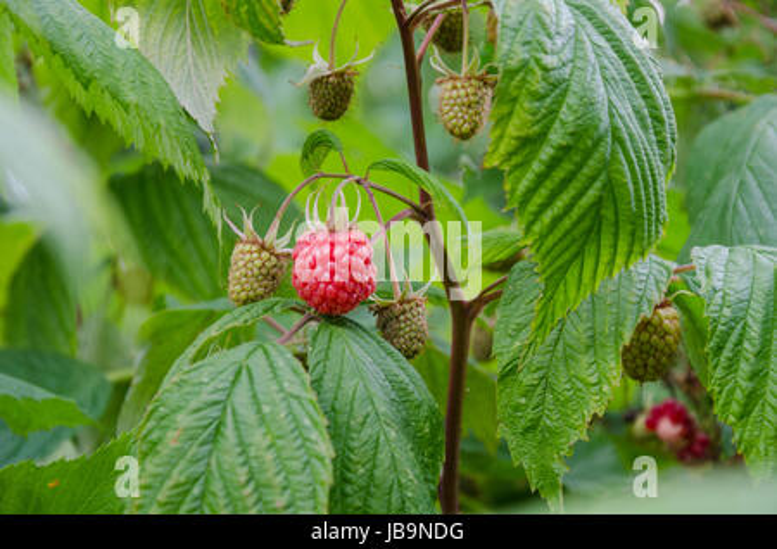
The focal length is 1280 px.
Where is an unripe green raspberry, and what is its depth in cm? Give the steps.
Pixel: (653, 346)
Opposite edges: (636, 378), (672, 306)
Size in the image = √((672 - 636)² + (378 - 306)²) = 80 px
True size ≈ 1.9 cm
Distance from the camera = focal length · true size / size in the image = 1280 · 1.9 / 80 = 30.4 cm
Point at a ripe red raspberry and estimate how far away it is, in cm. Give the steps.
Pixel: (334, 270)
Opposite edges: (330, 228), (337, 313)
Size in the image = √((337 - 330)² + (313 - 228)²) = 85 px
True size ≈ 1.9 cm
Distance from the camera = focal length · true size / size in the image = 1280 · 1.9 / 85 = 28.6 cm
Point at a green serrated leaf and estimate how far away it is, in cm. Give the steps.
Pixel: (563, 365)
Opposite edges: (517, 461), (651, 256)
Size in the image = √((651 - 517)² + (461 - 256)²) = 245 px
True size ≈ 5.4 cm
Distance from the camera = focal length · true size / size in the image = 1280 · 5.4 / 245 = 28.2 cm
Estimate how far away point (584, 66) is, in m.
0.259
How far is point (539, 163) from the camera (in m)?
0.256
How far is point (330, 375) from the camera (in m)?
0.269
